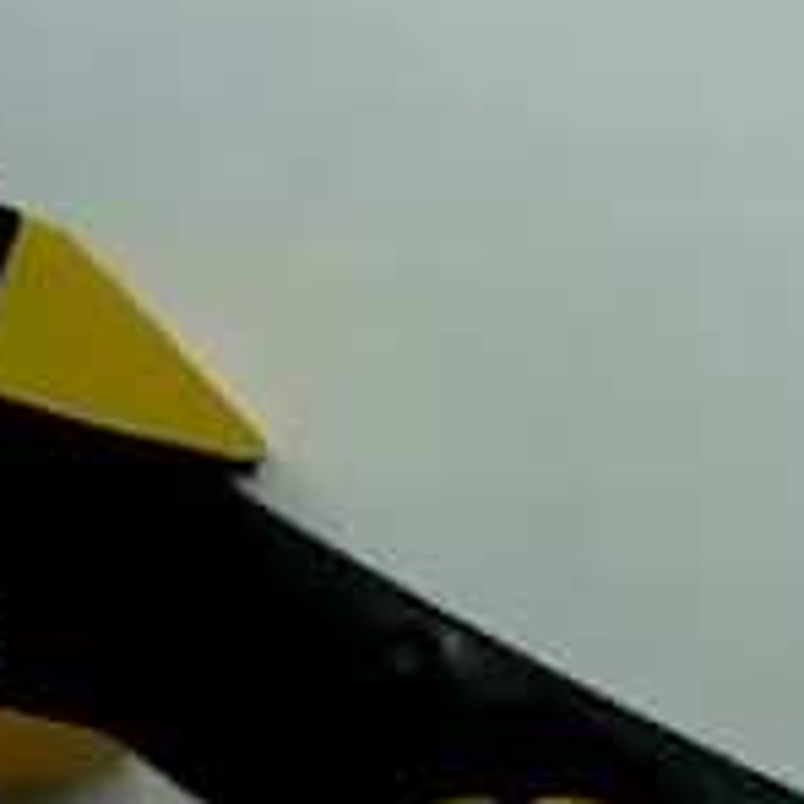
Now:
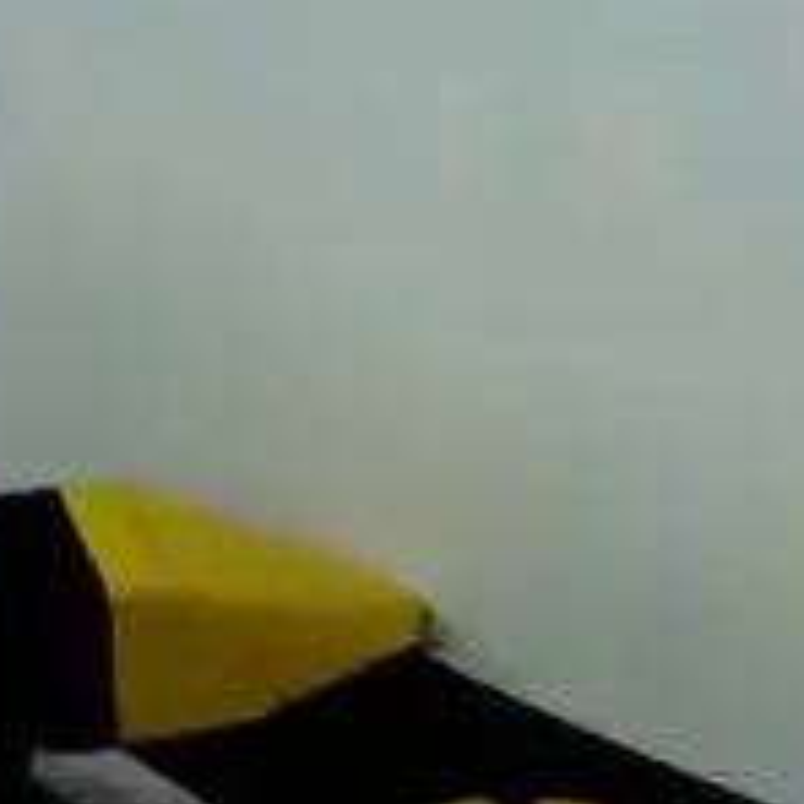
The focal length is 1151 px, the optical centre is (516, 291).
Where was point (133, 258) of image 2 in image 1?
[73, 147]
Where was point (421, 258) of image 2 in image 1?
[336, 163]
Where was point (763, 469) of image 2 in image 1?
[610, 366]
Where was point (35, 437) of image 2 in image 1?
out of view
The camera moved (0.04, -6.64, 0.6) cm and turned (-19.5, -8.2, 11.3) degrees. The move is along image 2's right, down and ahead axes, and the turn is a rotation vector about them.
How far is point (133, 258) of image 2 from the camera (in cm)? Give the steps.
In image 1: (73, 147)
Lens distortion: too large to triangulate
Depth ≈ 16.6 cm
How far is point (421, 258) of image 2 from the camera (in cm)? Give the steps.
In image 1: (336, 163)
Lens distortion: small
With the camera's turn undone = (336, 163) rotated by (19.5, 8.2, -11.3) degrees = (429, -233)
Disparity in y = -233 - 258 = -491 px
Pixels from centre = -233 - 291 = -524 px
Depth = (focal length × move down - pixels from centre × move ahead) / disparity = (1151 × (-6.64) - (-524) × 0.6) / (-491) = (-7642.64 - (-314.4)) / (-491) = -7328.24 / (-491) = 14.9 cm
